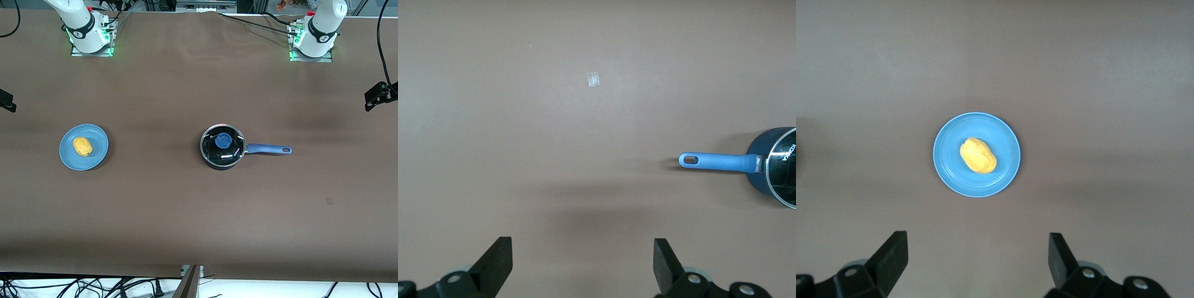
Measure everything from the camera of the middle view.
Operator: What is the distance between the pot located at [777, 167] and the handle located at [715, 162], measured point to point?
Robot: 124 millimetres
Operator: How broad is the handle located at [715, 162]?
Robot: 31 millimetres
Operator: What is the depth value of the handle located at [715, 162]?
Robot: 452 millimetres
